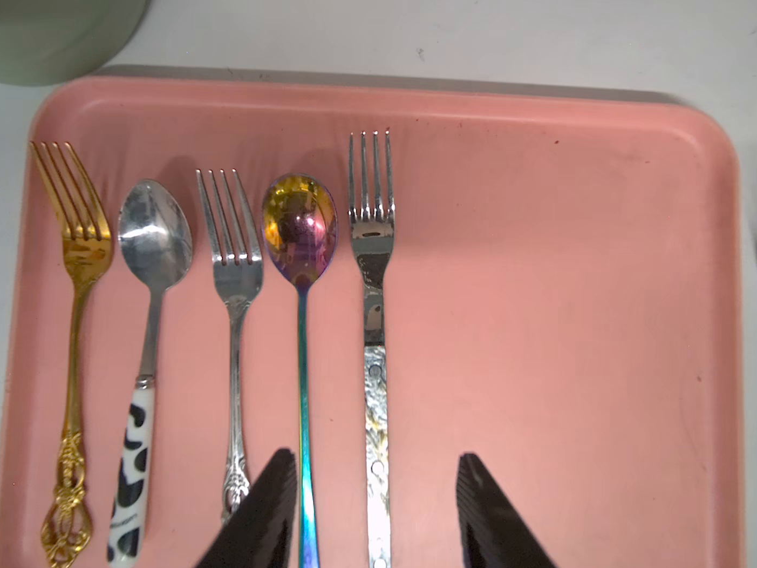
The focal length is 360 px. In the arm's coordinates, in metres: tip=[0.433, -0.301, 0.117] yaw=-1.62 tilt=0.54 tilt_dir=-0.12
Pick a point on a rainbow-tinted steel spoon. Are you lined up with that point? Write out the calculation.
Rainbow-tinted steel spoon: pixel (302, 224)
Going straight down, the gripper lands at: (372, 374)
Error right in the picture ~ -0.036 m
Error up in the picture ~ 0.073 m
Picture right, in the arm's axes = (cos(yaw), sin(yaw)) = (cos(-1.62), sin(-1.62)) = (-0.049, -0.999)
Picture up, in the arm's axes = (-sin(yaw), cos(yaw)) = (0.999, -0.049)
Move = error right * picture right + error up * picture up = -0.036 * (-0.049, -0.999) + 0.073 * (0.999, -0.049) = (0.075, 0.032) m
Target = tip + move = (0.433, -0.301) + (0.075, 0.032) = (0.508, -0.269) m
Length of the move = sqrt(0.075**2 + 0.032**2) = 0.082 m
Lined up (within 0.02 m)? 0.082 >= 0.02, so no
